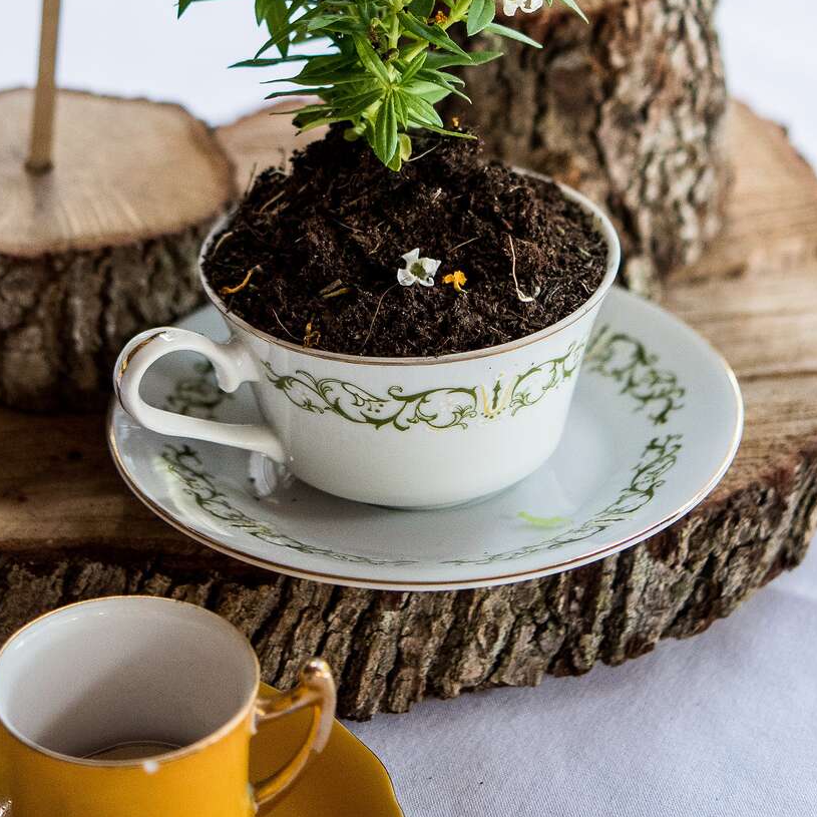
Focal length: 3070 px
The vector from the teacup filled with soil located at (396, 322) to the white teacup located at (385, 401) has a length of 1.8 centimeters.
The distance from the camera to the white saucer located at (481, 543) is 70.2 centimeters.
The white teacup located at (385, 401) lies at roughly 68.7 centimeters from the camera.
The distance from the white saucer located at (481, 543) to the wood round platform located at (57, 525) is 10.3 centimeters.
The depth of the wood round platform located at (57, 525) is 72.9 centimeters.
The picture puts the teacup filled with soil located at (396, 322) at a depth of 68.5 centimeters.
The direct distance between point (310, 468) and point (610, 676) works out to 9.3 centimeters.
